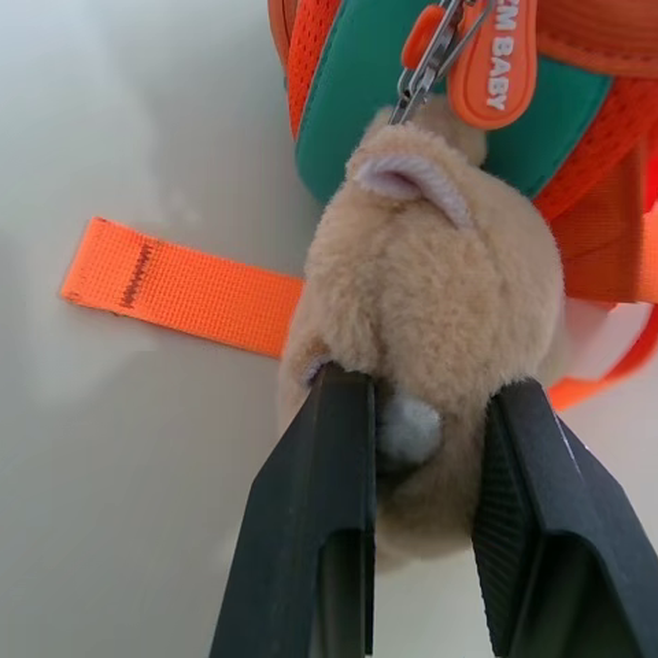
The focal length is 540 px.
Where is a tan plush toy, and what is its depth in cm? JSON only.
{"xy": [418, 302], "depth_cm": 7.6}
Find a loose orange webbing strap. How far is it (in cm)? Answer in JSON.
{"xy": [170, 291], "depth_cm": 13.8}
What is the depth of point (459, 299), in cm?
7.7
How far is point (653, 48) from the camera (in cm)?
8.9
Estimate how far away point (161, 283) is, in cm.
13.8
